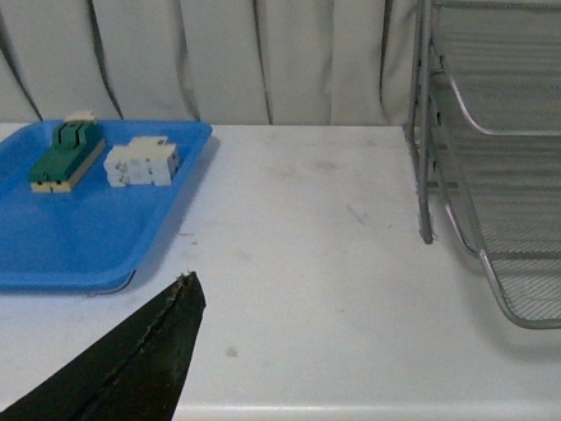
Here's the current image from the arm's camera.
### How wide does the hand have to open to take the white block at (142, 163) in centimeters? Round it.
8

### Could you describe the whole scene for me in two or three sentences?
A white table with a few scuff marks stands in front of a pale, pleated curtain. On the left is a blue tray with a green block and a white block in it, and on the right is a metal rack with mesh shelves. A dark gripper finger pokes in from the lower left corner.

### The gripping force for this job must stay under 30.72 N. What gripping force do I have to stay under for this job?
You have to stay under 30.72 N.

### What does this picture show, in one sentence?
A blue tray holding a green block and a white block sits on a white table, with a metal mesh rack to the right.

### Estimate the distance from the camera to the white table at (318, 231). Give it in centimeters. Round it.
53

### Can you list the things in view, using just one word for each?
Tray, blocks, rack, table, curtain.

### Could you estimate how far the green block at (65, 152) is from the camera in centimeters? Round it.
63

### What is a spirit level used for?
A spirit level is used to check whether a surface is perfectly horizontal or vertical.

